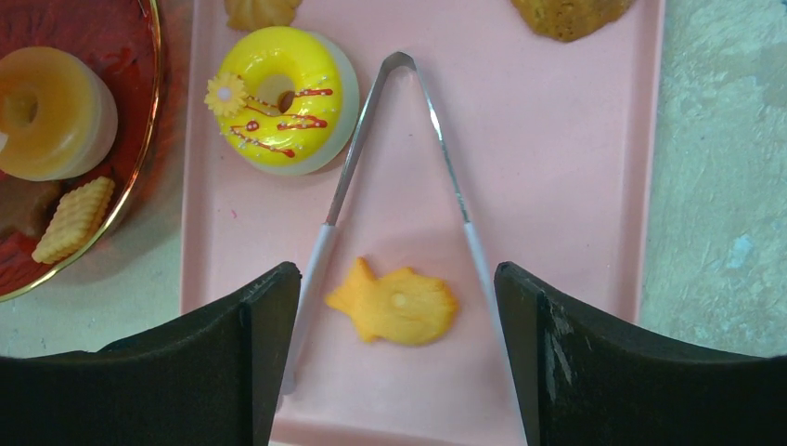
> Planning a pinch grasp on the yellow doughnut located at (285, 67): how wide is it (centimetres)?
About 6.6 centimetres
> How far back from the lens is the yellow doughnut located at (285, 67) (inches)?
About 7.1 inches
